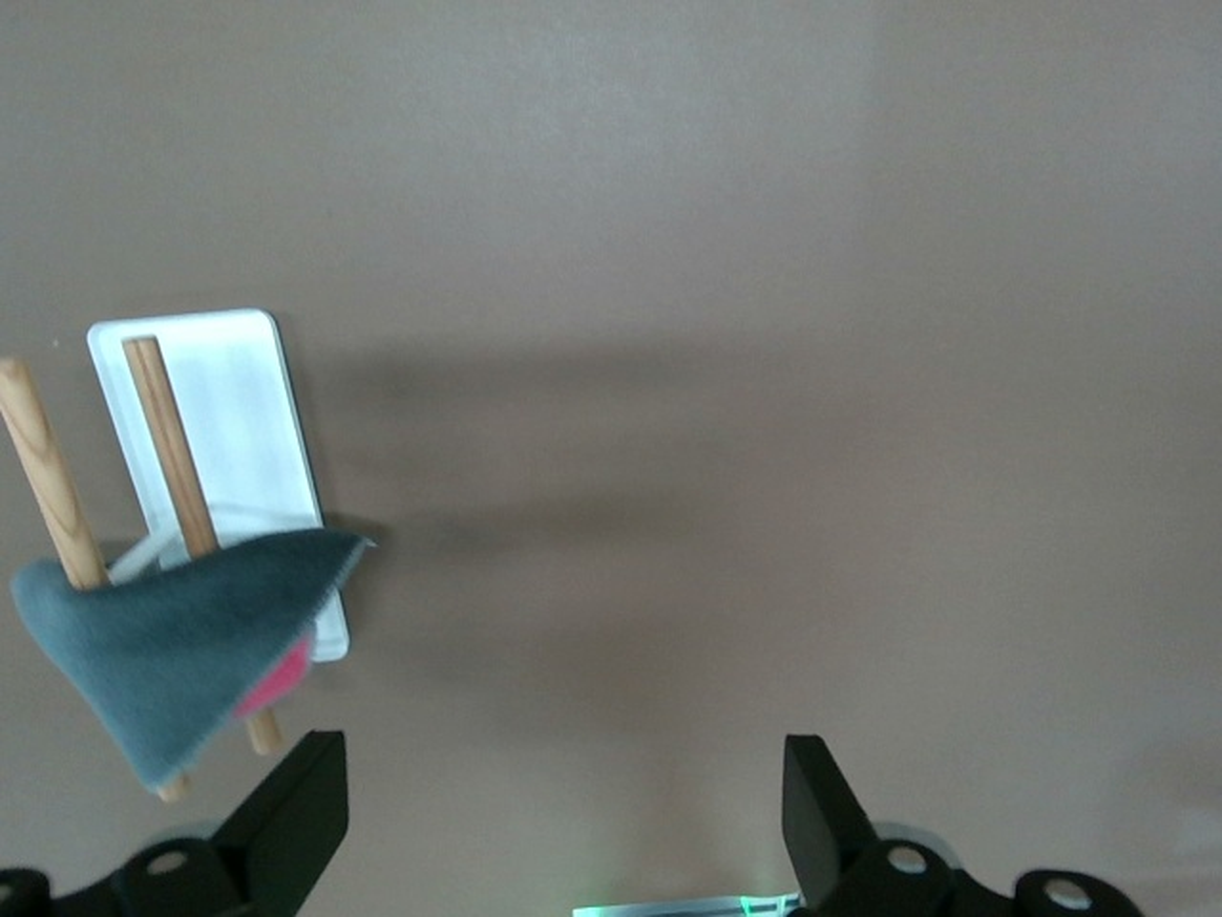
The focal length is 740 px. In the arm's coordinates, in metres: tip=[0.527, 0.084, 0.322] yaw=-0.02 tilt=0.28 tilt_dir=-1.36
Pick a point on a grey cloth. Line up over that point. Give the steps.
Grey cloth: pixel (163, 650)
Spot straight below the gripper: (564, 384)
Gap right in the image ≈ -0.202 m
Gap up in the image ≈ -0.091 m
Image right, in the arm's axes = (cos(yaw), sin(yaw)) = (cos(-0.02), sin(-0.02)) = (1.000, -0.020)
Image up, in the arm's axes = (-sin(yaw), cos(yaw)) = (0.020, 1.000)
Move = gap right × image right + gap up × image up = -0.202 × (1.000, -0.020) + (-0.091) × (0.020, 1.000) = (-0.204, -0.087) m
Goal = tip + move = (0.527, 0.084) + (-0.204, -0.087) = (0.323, -0.003) m
Length of the move = √((-0.204)² + (-0.087)²) = 0.222 m
Lined up already (within 0.02 m)? 0.222 ≥ 0.02, so no
